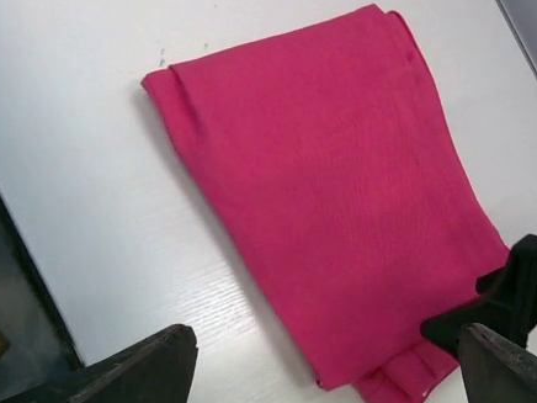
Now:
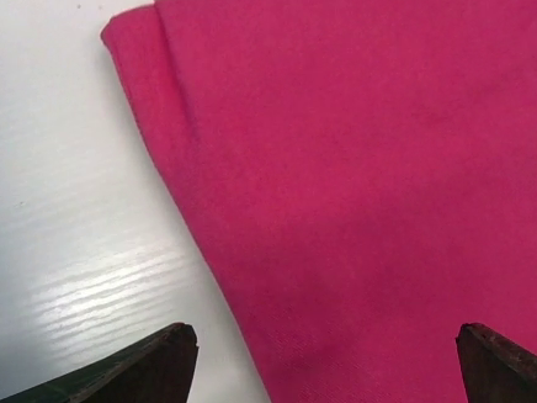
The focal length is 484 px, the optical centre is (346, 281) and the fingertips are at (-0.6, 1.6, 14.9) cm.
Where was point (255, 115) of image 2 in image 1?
[234, 124]
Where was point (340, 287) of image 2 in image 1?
[291, 217]
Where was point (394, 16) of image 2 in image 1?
[301, 78]
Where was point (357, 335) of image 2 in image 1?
[303, 244]
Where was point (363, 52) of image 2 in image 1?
[288, 96]
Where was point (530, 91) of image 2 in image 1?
[378, 119]
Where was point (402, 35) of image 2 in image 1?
[306, 88]
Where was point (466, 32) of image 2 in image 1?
[340, 87]
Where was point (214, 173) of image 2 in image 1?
[214, 153]
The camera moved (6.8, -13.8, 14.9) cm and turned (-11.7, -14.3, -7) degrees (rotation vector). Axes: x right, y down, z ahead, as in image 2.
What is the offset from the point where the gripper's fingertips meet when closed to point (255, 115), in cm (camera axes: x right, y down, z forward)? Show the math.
Match in image 1: (234, 124)
Lens distortion: small
Without the rotation = (234, 124) rotated by (11.7, 14.3, 7) degrees = (380, 4)
Parallax in x = 380 - 255 = 125 px
Pixels from centre = 380 - 346 = 34 px
Depth = (focal length × move right - pixels from centre × move ahead) / parallax = (484 × 6.8 - 34 × 14.9) / 125 = (3291.2 - 506.6) / 125 = 2784.6 / 125 = 22.3 cm
Right of the camera = (x - centre x) × depth / focal length = (255 - 346) × 22.3 / 484 = -4.2 cm
Down from the camera = (y - centre y) × depth / focal length = (115 - 281) × 22.3 / 484 = -7.6 cm
Offset = (right, down, depth) - fingertips = (-4.2, -7.6, 22.3) - (-0.6, 1.6, 14.9) = (-3.6, -9.2, 7.4) cm
Is that point where the fingertips would close? no
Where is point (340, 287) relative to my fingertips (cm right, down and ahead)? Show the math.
Match in image 1: (291, 217)
Lens distortion: small
Without the rotation = (291, 217) rotated by (11.7, 14.3, 7) degrees = (428, 112)
Parallax in y = 112 - 287 = -175 px
Pixels from centre = 112 - 281 = -169 px
Depth = (focal length × move down - pixels from centre × move ahead) / parallax = (484 × (-13.8) - (-169) × 14.9) / (-175) = (-6679.2 - (-2518.1)) / (-175) = -4161.1 / (-175) = 23.8 cm
Right of the camera = (x - centre x) × depth / focal length = (340 - 346) × 23.8 / 484 = -0.3 cm
Down from the camera = (y - centre y) × depth / focal length = (287 - 281) × 23.8 / 484 = 0.3 cm
Offset = (right, down, depth) - fingertips = (-0.3, 0.3, 23.8) - (-0.6, 1.6, 14.9) = (0.3, -1.3, 8.9) cm
Is that point where the fingertips would close? no
